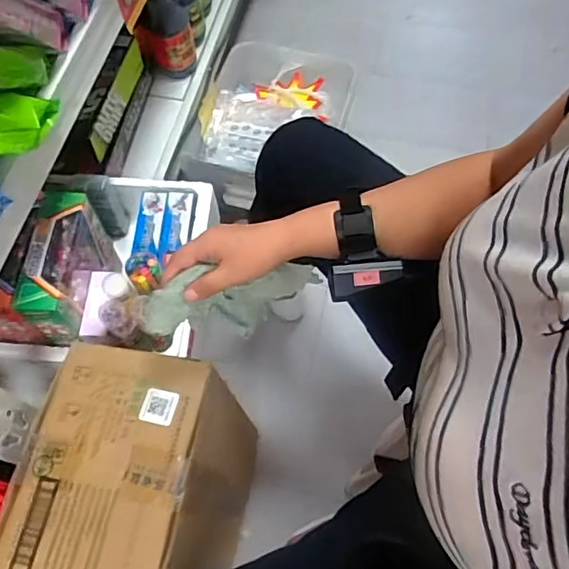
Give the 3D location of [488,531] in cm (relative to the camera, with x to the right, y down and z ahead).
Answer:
(10.3, 12.5, 27.6)

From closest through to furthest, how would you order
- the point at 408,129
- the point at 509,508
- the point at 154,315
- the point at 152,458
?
the point at 509,508 < the point at 154,315 < the point at 152,458 < the point at 408,129

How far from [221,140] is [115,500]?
71.2cm

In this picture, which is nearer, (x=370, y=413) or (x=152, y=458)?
(x=152, y=458)

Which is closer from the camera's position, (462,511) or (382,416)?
(462,511)

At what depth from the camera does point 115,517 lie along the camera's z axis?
1.908ft

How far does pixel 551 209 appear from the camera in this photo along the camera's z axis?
0.290m

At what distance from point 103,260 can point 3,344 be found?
183mm

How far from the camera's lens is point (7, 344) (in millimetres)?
774

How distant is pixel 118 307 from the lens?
714 millimetres

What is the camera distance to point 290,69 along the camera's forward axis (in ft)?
3.697

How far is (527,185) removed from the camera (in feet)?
1.064

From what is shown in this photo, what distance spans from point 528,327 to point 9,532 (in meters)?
0.574

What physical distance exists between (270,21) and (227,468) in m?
1.035

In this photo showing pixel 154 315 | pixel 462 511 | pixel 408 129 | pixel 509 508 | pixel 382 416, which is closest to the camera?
pixel 509 508

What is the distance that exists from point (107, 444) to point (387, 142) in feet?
3.003

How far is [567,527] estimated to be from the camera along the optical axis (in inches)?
9.34

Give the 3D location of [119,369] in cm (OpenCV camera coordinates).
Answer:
(-19.7, 10.2, 65.5)

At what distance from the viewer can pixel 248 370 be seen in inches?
40.89

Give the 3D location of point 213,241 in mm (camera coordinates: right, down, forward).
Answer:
(-69, -42, 526)

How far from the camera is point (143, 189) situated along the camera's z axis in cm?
89.5

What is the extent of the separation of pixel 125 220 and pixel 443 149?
73.3 cm

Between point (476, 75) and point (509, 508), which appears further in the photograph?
point (476, 75)
